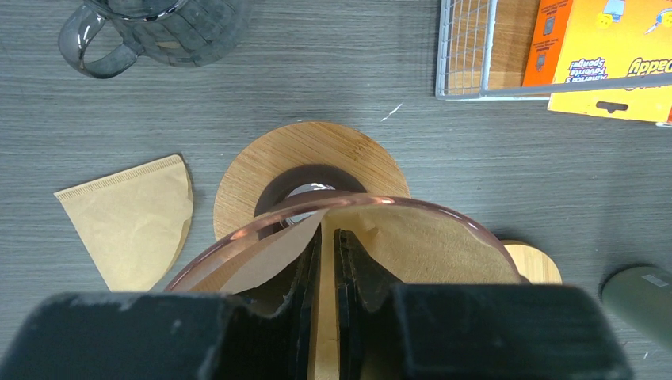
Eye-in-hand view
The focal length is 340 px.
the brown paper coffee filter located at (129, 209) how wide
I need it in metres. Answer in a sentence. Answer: The breadth of the brown paper coffee filter located at (129, 209) is about 0.105 metres.
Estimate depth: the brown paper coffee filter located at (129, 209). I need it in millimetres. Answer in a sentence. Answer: In this image, the depth of the brown paper coffee filter located at (129, 209) is roughly 299 millimetres.
